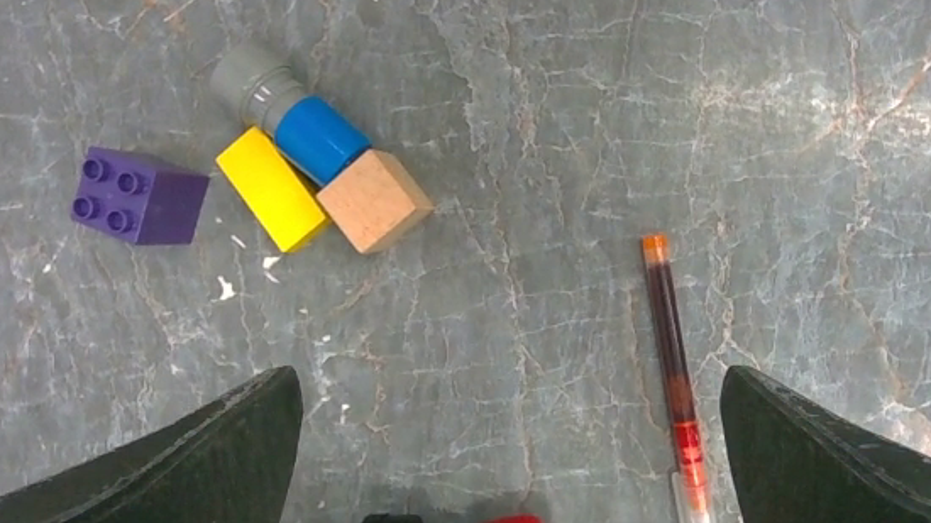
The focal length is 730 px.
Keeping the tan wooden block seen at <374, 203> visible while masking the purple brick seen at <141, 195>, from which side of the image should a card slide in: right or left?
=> left
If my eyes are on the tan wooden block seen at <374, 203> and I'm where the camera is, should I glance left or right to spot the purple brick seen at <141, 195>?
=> left
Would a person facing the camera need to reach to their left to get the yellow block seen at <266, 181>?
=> no
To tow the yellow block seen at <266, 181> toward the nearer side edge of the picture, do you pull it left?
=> yes
